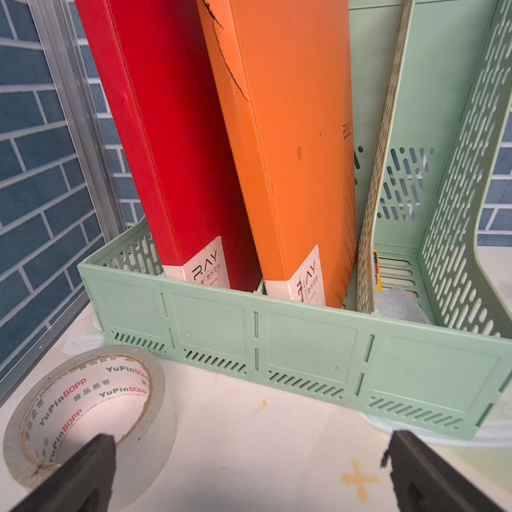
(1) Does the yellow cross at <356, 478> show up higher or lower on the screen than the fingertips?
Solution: The yellow cross at <356, 478> is lower in the photo.
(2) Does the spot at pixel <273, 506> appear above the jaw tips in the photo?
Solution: No.
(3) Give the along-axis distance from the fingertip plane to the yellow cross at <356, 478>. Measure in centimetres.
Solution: 4.4 cm ahead.
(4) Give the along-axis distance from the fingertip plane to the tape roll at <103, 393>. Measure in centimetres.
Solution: 9.8 cm ahead.
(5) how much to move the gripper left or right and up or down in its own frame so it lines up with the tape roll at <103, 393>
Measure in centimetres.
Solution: Move 12.0 cm left and 9.8 cm down.
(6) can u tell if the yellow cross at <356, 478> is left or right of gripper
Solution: Pretty sure it's right.
